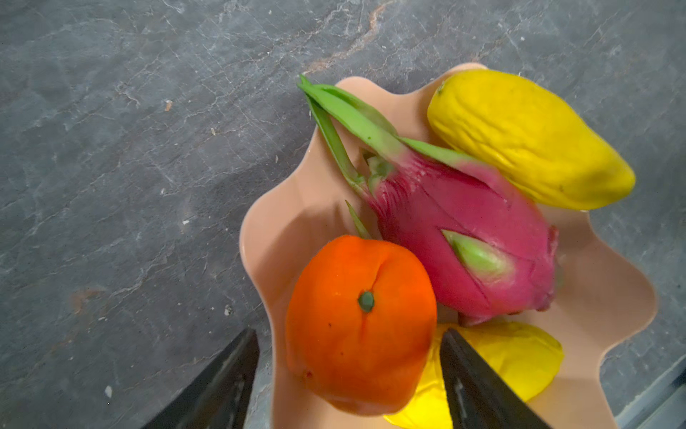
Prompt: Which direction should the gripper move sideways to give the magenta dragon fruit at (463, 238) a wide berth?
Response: left

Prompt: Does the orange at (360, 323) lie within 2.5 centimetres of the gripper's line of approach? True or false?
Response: True.

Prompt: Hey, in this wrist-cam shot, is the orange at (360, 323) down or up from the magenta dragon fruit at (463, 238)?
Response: down

